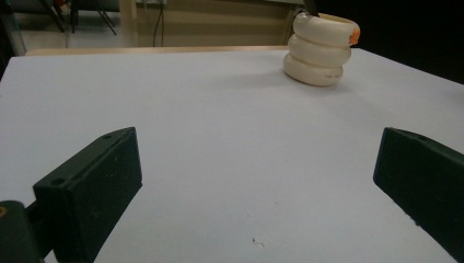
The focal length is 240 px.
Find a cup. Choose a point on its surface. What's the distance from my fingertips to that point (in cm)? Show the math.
Where the fingertips would meet: pixel (252, 147), depth ≈ 11.4 cm
Cup: pixel (323, 39), depth ≈ 35.2 cm
Forward = object depth − fingertip depth = 35.2 − 11.4 = 23.8 cm
Right of the fingertips ≈ 12.6 cm
Down from the fingertips ≈ -14.4 cm
Distance = √(forward² + right² + down²) = √(23.8² + 12.6² + (-14.4)²) = 30.5 cm
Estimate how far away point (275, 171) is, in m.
0.21
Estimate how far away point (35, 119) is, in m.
0.22
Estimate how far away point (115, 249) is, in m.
0.14
